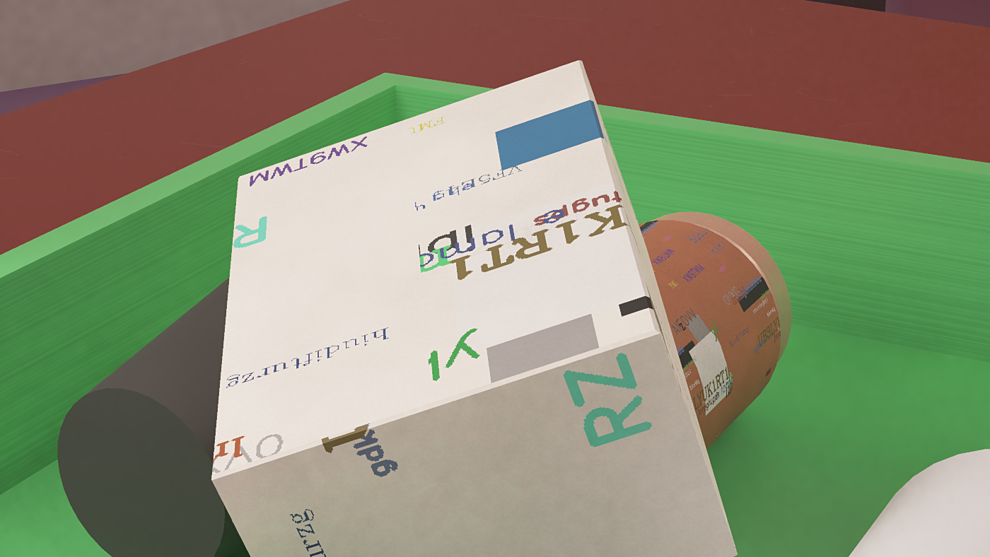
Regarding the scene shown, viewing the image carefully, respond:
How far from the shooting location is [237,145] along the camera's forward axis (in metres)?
0.74

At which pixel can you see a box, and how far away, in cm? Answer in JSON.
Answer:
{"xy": [457, 348], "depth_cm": 42.9}

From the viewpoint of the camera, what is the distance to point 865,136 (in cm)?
98.3

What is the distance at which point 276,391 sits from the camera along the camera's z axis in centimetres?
43.9

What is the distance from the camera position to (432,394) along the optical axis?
417 millimetres

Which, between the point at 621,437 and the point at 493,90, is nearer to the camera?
the point at 621,437

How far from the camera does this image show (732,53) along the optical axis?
112.6 centimetres

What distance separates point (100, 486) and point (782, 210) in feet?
0.99

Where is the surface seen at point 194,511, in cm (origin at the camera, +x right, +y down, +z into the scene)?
(-8.4, 6.5, 54.5)

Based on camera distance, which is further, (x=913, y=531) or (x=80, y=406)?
(x=80, y=406)

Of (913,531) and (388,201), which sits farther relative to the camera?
(388,201)

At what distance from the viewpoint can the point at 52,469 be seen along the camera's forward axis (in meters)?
0.65

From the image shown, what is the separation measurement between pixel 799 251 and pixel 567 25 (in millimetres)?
468

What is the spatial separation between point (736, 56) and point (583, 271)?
0.70 metres

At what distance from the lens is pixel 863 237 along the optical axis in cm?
73.1

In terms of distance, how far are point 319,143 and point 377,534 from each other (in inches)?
14.09

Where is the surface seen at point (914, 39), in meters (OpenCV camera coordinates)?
(0.247, -0.141, 1.151)

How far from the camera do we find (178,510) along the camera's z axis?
54.7 cm
